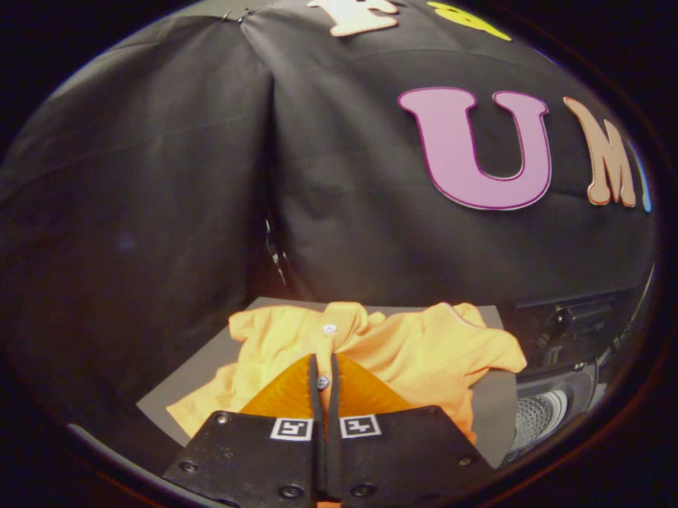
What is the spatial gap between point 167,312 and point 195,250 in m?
0.124

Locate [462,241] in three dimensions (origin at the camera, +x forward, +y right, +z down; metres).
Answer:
(0.445, 0.265, -0.033)

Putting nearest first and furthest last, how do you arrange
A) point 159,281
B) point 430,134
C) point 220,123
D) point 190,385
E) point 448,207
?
point 190,385 → point 159,281 → point 220,123 → point 430,134 → point 448,207

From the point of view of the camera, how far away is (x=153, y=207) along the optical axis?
24.7 centimetres

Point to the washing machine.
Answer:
(547, 410)

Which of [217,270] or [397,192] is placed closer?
[217,270]

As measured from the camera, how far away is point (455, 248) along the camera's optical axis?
1.500 ft

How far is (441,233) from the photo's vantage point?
0.459 m

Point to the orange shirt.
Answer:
(405, 345)

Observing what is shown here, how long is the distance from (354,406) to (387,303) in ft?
1.754

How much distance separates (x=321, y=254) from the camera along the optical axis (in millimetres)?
595

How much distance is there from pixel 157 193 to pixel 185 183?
52 millimetres

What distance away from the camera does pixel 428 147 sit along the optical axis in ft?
1.259

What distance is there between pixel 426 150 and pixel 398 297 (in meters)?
0.404

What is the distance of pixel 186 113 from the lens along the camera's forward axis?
251 mm

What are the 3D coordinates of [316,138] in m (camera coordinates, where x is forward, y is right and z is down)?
(0.444, -0.045, -0.289)

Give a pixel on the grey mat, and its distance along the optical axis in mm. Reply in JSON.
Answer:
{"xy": [188, 388], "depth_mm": 182}

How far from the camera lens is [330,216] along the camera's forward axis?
1.753ft

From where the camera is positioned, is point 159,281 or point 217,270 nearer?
point 159,281

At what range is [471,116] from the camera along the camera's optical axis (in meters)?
0.309
